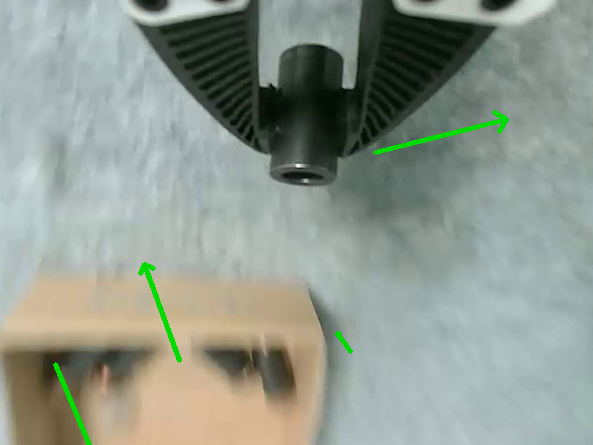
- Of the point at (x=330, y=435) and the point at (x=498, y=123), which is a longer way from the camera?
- The point at (x=330, y=435).
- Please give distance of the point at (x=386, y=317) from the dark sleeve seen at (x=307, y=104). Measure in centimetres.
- 19.8 cm.
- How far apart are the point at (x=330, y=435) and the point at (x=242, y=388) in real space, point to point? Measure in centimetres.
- 7.8 cm.
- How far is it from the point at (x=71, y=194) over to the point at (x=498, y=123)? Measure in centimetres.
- 23.4 cm.
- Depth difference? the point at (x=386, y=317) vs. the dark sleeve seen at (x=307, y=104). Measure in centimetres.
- 16.7 cm.
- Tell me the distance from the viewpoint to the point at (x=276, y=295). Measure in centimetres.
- 24.2 cm.
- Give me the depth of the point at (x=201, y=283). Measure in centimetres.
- 24.3 cm.
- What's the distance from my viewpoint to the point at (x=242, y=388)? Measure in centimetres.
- 27.8 cm.
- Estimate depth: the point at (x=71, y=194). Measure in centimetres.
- 22.0 cm.
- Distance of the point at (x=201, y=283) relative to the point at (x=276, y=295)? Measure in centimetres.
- 4.3 cm.
